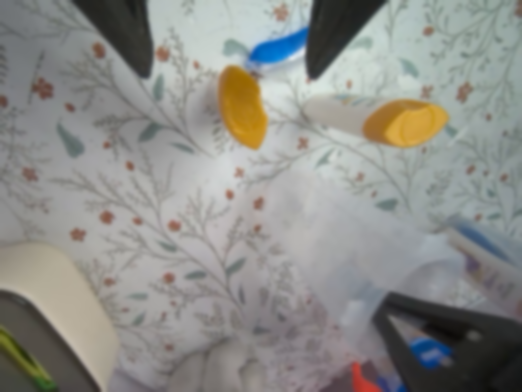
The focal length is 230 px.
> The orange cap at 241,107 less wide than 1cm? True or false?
False.
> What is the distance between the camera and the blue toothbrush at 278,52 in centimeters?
About 20.4cm.
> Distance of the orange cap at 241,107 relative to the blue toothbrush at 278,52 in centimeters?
About 12.0cm.
